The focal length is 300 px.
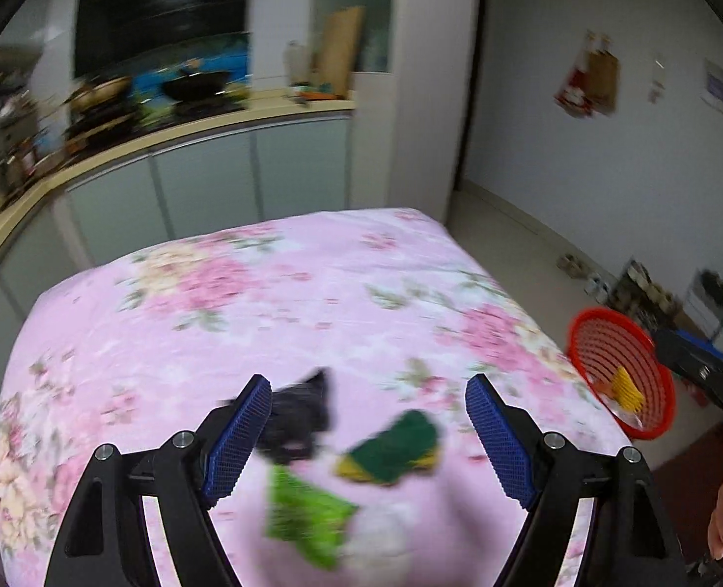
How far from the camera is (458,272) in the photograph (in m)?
0.346

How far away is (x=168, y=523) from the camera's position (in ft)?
0.126

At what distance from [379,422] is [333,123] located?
1.108 metres

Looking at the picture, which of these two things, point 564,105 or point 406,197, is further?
point 564,105

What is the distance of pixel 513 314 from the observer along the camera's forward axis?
29.7 cm

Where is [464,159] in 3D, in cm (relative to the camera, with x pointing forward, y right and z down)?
(225.3, 85.3, -112.7)

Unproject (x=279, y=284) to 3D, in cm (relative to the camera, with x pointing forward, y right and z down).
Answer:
(31.2, -8.7, -1.0)

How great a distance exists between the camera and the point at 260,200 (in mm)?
1082

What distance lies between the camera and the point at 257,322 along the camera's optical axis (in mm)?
275

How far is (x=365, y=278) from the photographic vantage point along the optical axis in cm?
32.8

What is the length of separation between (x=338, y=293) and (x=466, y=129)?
2.344 m

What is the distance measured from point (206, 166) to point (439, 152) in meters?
0.837

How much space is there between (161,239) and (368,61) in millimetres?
989

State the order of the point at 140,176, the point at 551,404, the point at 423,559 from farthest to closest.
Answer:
the point at 140,176, the point at 551,404, the point at 423,559

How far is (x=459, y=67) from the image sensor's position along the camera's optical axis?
80.2 centimetres

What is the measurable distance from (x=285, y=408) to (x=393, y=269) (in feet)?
0.707

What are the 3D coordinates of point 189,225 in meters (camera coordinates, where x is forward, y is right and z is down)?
(0.982, -0.640, -0.259)

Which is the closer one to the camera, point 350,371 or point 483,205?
point 350,371

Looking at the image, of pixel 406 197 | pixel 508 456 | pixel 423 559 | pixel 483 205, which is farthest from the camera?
pixel 483 205

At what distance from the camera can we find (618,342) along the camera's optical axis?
338 mm

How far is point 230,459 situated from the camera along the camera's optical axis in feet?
0.231

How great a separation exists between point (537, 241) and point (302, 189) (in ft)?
5.250

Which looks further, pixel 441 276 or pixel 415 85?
pixel 415 85
